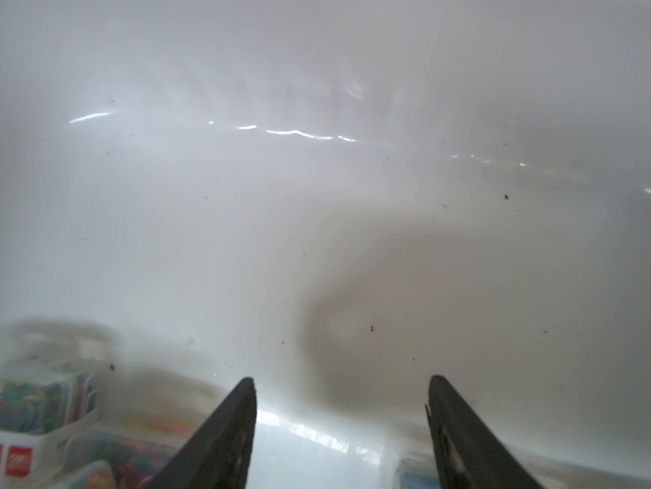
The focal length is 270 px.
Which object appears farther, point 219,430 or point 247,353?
point 247,353

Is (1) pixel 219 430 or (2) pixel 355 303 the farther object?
(2) pixel 355 303

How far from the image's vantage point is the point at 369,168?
0.412 ft

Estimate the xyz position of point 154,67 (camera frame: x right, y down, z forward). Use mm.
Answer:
(-67, -64, 109)

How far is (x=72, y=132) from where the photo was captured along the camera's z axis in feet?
0.443

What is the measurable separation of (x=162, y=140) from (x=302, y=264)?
0.089 meters

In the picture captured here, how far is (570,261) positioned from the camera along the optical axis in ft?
0.385

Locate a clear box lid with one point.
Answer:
[322, 449]

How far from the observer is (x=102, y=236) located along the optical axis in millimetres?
138

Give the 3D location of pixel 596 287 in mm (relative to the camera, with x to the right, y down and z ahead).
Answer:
(121, 18, 116)

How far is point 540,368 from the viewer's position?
11.7cm

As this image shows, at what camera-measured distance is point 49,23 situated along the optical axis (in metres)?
0.095

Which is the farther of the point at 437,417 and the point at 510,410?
the point at 510,410

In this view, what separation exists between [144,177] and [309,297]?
3.84 inches

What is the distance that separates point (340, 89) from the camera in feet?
0.337

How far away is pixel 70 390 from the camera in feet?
0.399

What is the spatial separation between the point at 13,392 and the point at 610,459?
24.8 cm

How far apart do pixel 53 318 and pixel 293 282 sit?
0.380 ft
